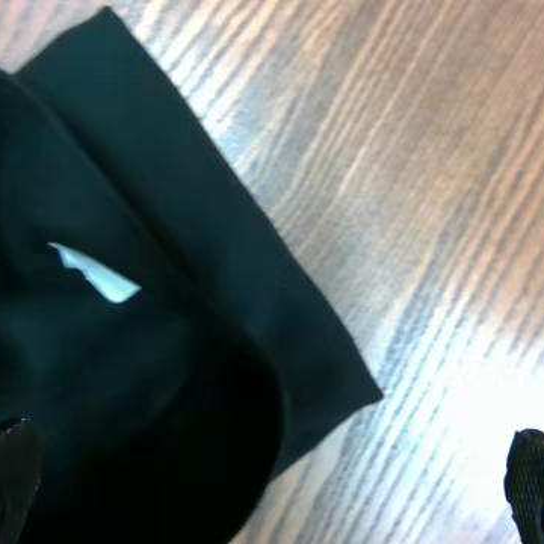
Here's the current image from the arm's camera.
The white tag's position minus the fingertip position, in camera axes x right, y up, z backward, units of cm: what is it?

(-6.8, 2.7, -11.4)

